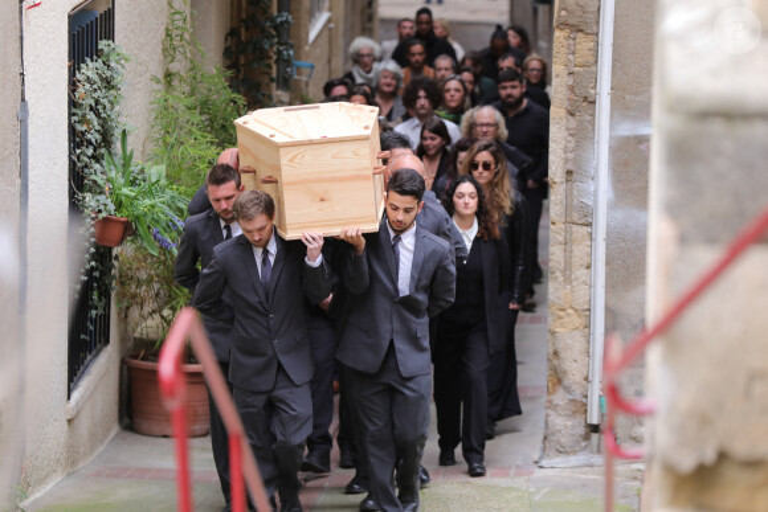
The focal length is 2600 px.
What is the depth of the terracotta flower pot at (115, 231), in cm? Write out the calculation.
Edge pixels: (94, 228), (132, 228)
Physical size ~ 21.7 cm
Size in the image = 132 - 94 = 38 px
Distance = focal length * physical size / size in the image = 2600 * 21.7 / 38 = 1484.7 cm
